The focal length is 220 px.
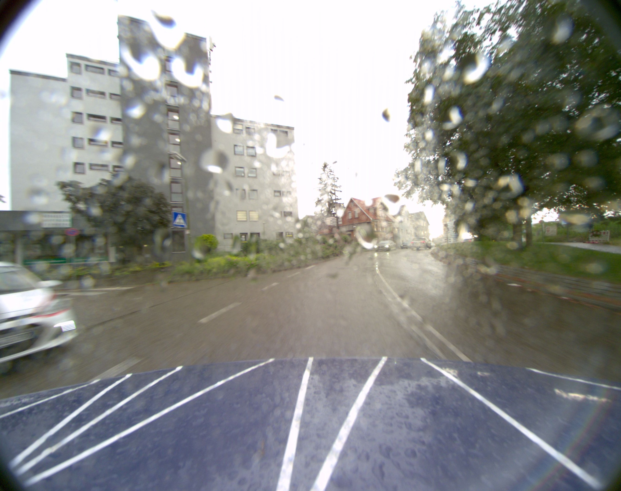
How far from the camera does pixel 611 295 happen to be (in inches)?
190

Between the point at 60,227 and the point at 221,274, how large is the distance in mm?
15591

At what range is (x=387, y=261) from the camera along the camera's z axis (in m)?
15.7

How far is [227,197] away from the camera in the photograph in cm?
2640

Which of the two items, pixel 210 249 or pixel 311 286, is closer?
pixel 311 286

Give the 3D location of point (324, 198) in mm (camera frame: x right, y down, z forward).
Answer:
(3366, -13255, 59036)

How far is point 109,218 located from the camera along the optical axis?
1346cm

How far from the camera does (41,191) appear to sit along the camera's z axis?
2238 cm

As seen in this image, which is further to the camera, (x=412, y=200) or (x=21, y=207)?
(x=21, y=207)

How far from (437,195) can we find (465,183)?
76.7 inches

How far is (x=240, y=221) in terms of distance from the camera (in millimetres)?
26869

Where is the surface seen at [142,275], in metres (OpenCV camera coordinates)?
(-10.12, 1.66, 13.04)

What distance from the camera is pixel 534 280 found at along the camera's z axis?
22.3ft

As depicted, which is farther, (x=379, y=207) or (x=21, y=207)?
(x=379, y=207)

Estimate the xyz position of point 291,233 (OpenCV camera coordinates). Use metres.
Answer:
(-2.66, -1.95, 29.31)

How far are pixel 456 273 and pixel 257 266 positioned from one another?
388 inches

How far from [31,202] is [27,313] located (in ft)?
103

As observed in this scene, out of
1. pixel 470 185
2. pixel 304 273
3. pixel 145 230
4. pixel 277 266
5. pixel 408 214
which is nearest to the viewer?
pixel 304 273

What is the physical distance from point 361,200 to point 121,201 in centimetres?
3954

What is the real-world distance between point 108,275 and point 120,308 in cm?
891

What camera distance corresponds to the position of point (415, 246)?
87.9 ft

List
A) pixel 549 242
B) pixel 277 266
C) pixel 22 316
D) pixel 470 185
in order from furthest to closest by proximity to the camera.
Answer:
1. pixel 549 242
2. pixel 470 185
3. pixel 277 266
4. pixel 22 316

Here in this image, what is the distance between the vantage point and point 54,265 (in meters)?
17.8
